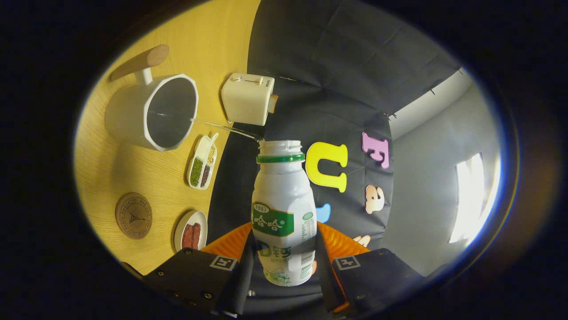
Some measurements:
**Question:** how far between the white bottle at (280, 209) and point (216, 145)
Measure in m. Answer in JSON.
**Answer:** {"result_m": 0.670}

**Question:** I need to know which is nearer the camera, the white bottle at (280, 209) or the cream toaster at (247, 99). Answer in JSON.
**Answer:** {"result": "white bottle"}

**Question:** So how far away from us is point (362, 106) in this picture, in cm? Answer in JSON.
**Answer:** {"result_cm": 136.6}

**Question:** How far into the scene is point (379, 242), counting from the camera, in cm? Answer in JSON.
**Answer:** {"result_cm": 95.4}

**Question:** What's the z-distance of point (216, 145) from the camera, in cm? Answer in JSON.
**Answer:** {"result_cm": 65.1}

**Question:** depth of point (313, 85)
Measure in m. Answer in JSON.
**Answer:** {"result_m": 1.183}

